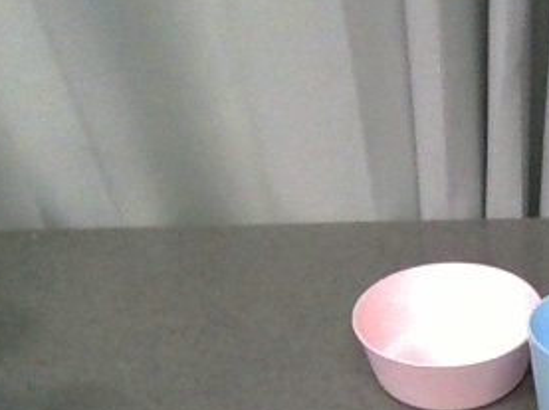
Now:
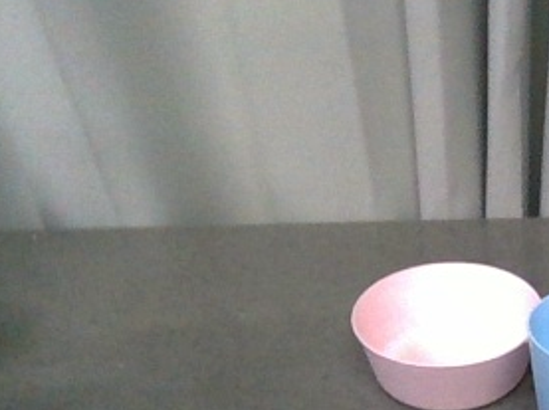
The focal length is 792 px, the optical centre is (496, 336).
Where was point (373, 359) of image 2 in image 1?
[374, 359]
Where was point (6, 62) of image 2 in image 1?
[7, 62]
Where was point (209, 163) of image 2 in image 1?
[209, 163]
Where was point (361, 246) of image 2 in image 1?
[362, 246]
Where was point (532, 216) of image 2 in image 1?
[532, 217]
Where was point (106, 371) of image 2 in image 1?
[106, 371]
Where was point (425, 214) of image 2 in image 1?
[425, 215]
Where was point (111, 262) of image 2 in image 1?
[112, 262]
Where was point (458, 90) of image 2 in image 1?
[459, 90]
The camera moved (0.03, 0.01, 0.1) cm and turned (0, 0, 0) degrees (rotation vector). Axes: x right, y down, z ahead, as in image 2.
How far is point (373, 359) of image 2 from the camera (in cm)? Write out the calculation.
In image 1: (374, 359)
Lens distortion: small
With the camera's turn undone = (374, 359) rotated by (0, 0, 0) degrees = (374, 359)
Parallax in x = 374 − 373 = 1 px, too small to triangulate
Estimated depth ≈ 48.2 cm
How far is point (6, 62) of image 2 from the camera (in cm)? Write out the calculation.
In image 1: (7, 62)
Lens distortion: too large to triangulate
Estimated depth ≈ 63.8 cm
